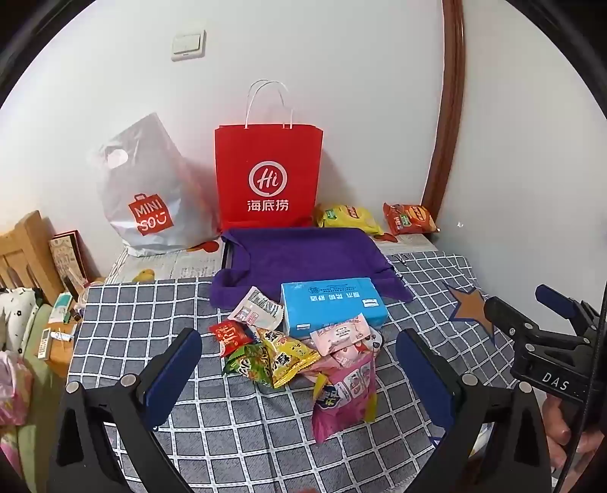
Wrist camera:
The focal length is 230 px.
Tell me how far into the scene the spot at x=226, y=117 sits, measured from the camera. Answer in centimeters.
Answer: The camera sees the spot at x=226, y=117 at a depth of 48.9 centimeters.
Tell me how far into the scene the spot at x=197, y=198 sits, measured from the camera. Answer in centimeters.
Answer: The camera sees the spot at x=197, y=198 at a depth of 48.0 centimeters.
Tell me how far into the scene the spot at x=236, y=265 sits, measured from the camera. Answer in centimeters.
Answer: The camera sees the spot at x=236, y=265 at a depth of 46.7 centimeters.
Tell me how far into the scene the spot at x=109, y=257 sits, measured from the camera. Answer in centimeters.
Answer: The camera sees the spot at x=109, y=257 at a depth of 62.2 centimeters.
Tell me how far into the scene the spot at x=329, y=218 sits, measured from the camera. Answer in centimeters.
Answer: The camera sees the spot at x=329, y=218 at a depth of 59.9 centimeters.
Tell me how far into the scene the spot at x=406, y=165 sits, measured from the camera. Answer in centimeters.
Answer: The camera sees the spot at x=406, y=165 at a depth of 67.2 centimeters.
